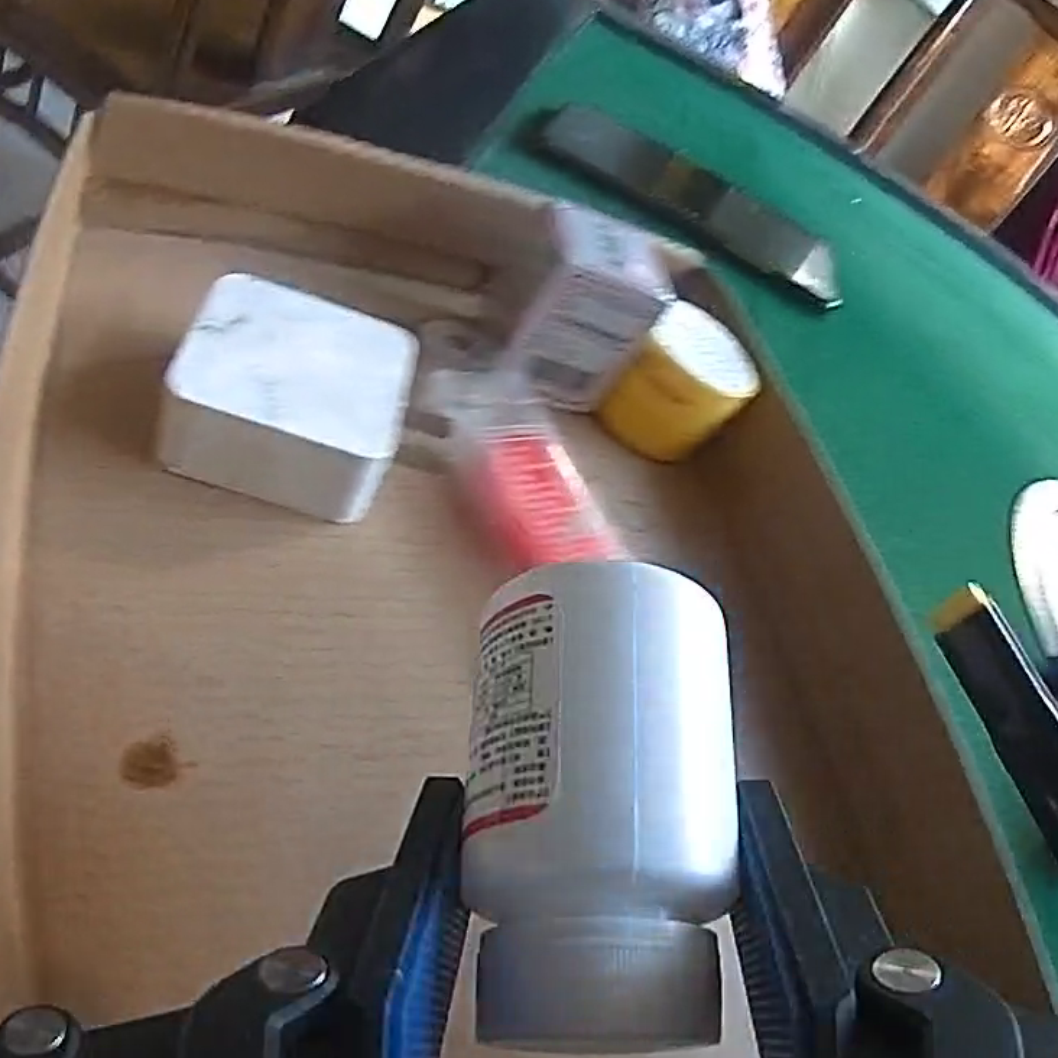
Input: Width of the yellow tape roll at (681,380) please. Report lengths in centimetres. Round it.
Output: 3 cm
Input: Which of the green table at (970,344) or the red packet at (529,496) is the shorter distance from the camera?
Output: the red packet
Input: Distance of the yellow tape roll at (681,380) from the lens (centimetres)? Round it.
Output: 25 cm
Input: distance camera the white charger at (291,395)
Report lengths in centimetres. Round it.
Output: 17 cm
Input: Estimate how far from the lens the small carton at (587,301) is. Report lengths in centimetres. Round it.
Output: 23 cm
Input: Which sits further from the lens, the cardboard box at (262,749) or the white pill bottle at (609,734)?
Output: the cardboard box
